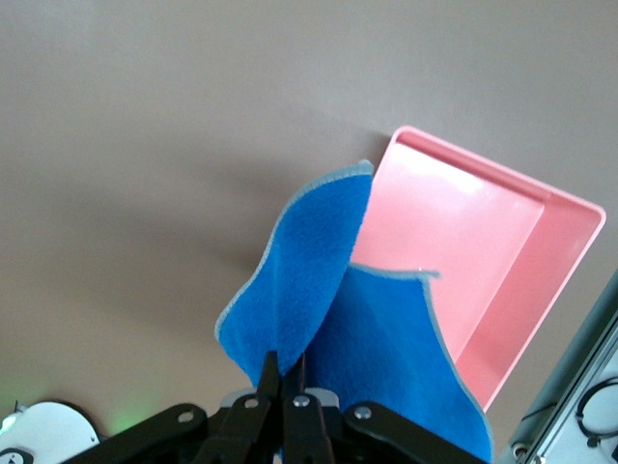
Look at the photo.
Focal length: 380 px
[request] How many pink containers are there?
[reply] One
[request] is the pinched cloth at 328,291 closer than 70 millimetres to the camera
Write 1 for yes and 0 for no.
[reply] 0
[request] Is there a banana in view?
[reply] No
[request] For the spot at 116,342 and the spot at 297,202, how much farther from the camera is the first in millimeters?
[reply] 439
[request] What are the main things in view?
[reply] A blue cloth, a pink tray and a black gripper
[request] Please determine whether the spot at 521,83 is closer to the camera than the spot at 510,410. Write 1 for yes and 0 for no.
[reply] 1
